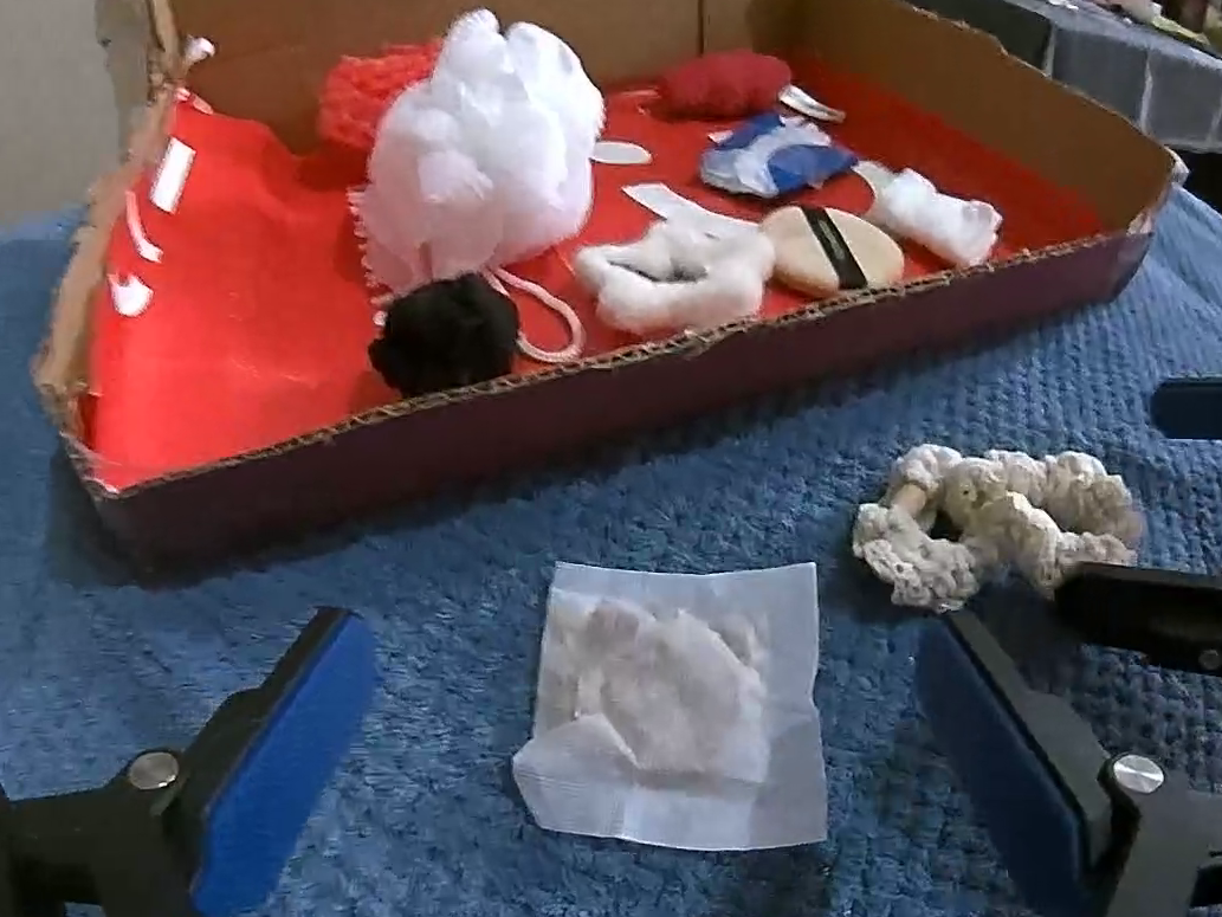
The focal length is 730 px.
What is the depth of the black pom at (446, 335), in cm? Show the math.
True size ≈ 4.1 cm
Edges: (370, 358), (520, 314)
Size in pixels = sqrt((520 - 370)^2 + (358 - 314)^2) = 156 px
Depth = focal length * true size / size in pixels = 730 * 4.1 / 156 = 19.2 cm
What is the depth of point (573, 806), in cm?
11.6
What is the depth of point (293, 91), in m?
0.304
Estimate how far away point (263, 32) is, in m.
0.277
